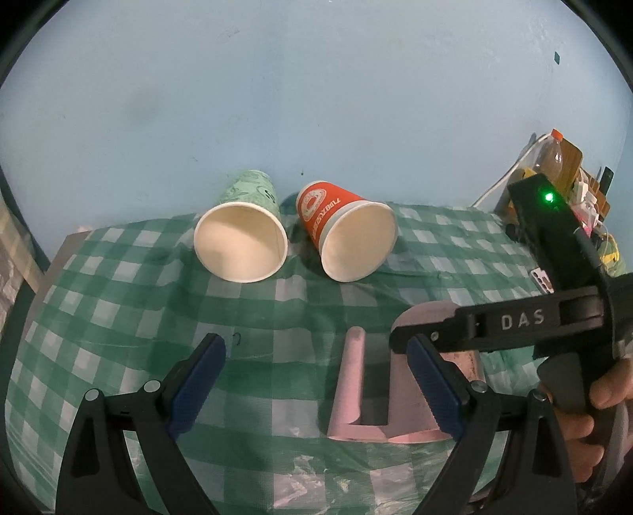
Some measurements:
Query: What distance separates point (x=342, y=310) from the camera? Give it in millimetres. Answer in a sentence.
Result: From the viewpoint of this photo, point (x=342, y=310) is 229 millimeters away.
Query: Let me check the distance from the pink mug seen at (x=399, y=380) to point (x=241, y=325). Give it in millimetres. Answer in a sentence.
Result: The actual distance between the pink mug seen at (x=399, y=380) and point (x=241, y=325) is close to 137 millimeters.
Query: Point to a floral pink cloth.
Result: I can't answer that: there isn't a floral pink cloth in the photo.
Query: Where in the image can you see the red paper cup?
Result: (x=348, y=234)
Query: distance camera the green-and-white checked cloth seen at (x=118, y=300)
Give it in millimetres. Answer in a sentence.
Result: In camera coordinates, the green-and-white checked cloth seen at (x=118, y=300) has a depth of 194 millimeters.
Query: Point to a green paper cup, then give the depth in millimetres.
Result: (x=243, y=237), 246 millimeters
